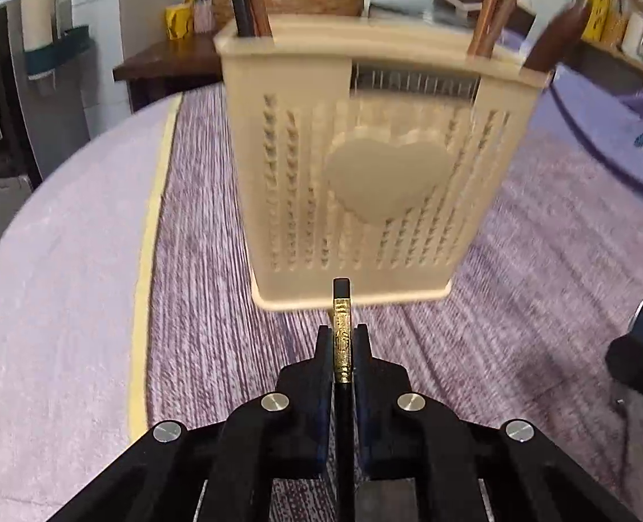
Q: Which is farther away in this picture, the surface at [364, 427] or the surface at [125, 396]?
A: The surface at [125, 396]
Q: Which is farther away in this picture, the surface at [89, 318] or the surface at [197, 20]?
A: The surface at [197, 20]
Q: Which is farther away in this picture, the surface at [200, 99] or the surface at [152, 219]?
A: The surface at [200, 99]
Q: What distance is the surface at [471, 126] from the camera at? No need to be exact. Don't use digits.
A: Thirteen centimetres
